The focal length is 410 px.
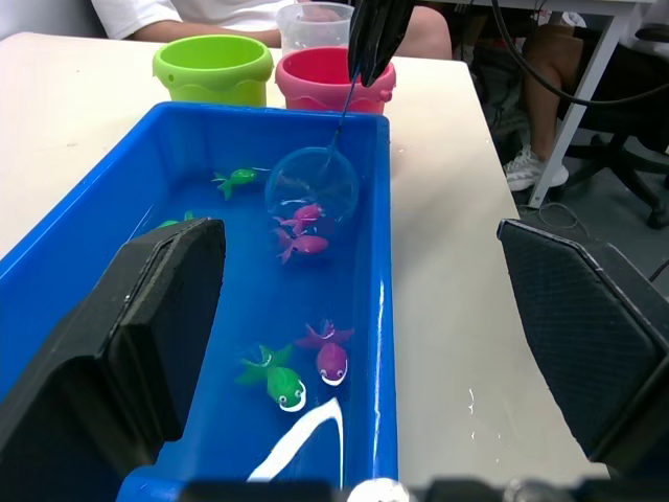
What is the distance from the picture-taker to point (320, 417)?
0.209 meters

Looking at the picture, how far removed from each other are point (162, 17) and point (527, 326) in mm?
893

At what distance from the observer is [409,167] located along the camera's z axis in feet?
1.379

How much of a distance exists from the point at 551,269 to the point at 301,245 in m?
0.223

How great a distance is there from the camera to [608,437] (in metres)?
0.063

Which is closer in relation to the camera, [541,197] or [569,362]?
[569,362]

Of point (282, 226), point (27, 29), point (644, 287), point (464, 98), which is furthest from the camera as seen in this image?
point (27, 29)

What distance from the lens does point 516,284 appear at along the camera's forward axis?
0.092 m

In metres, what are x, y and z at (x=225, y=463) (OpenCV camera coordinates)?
(-0.051, 0.103, 0.195)

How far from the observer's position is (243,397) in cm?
21.8

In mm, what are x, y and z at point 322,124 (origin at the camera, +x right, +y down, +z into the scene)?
(-8, -96, 317)

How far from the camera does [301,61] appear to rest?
40.8 cm

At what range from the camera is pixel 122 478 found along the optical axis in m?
0.064

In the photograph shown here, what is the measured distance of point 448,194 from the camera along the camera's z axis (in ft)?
1.280

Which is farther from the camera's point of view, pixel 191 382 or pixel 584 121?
pixel 584 121

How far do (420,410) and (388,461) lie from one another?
0.085m

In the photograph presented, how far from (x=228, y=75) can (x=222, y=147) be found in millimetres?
68

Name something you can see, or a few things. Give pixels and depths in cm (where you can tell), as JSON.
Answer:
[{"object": "cup", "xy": [315, 25], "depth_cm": 43.5}, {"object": "green bucket", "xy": [214, 70], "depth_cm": 35.3}, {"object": "pink bucket", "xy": [332, 80]}]
